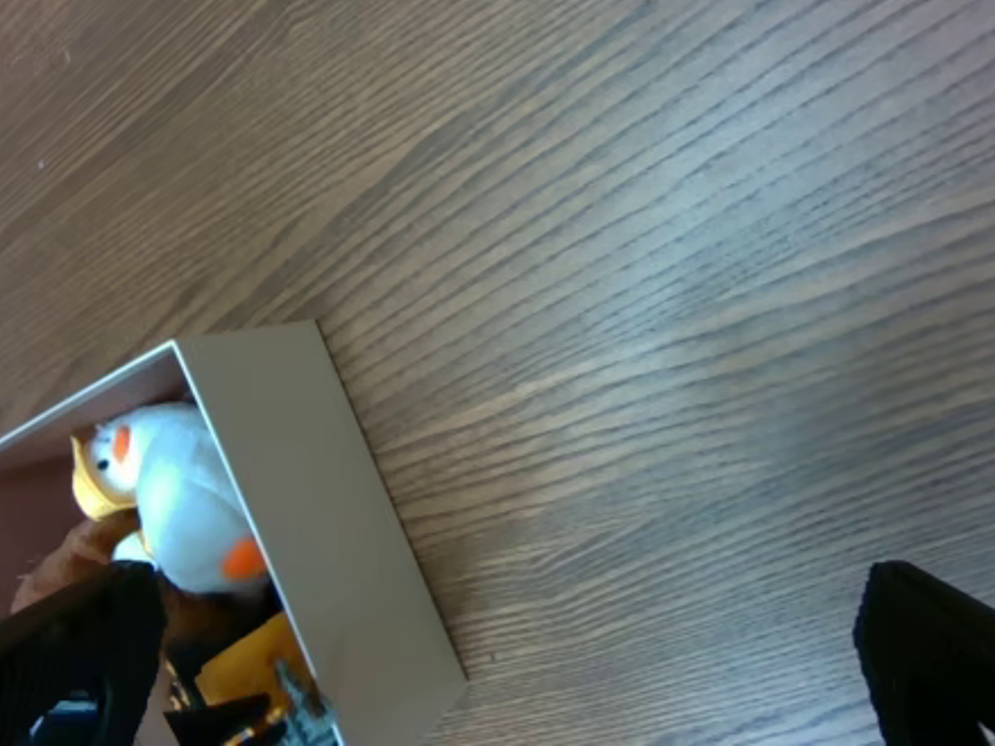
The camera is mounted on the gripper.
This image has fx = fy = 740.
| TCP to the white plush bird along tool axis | 20.6 centimeters |
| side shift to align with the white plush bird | Left by 15.9 centimeters |
